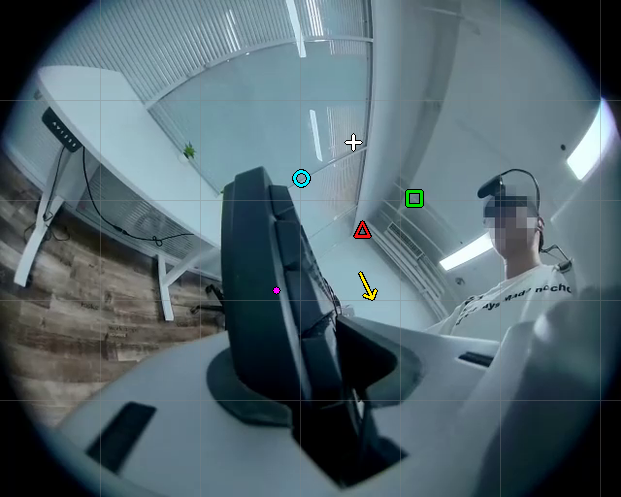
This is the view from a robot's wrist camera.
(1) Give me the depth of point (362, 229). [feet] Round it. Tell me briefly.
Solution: Point (362, 229) lies at roughly 11 ft from the camera.
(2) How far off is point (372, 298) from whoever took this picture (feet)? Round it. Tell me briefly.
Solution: Relative to the camera, point (372, 298) sits at a depth of 9 ft.
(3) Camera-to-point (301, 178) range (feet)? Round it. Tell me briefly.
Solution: The estimated depth of point (301, 178) from the camera is 4 ft.
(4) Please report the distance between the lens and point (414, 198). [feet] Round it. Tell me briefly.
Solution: The camera sees point (414, 198) at a depth of 7 ft.
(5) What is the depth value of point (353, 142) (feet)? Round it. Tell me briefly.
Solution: Point (353, 142) appears at a camera distance of 4 ft.
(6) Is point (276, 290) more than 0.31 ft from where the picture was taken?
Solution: no
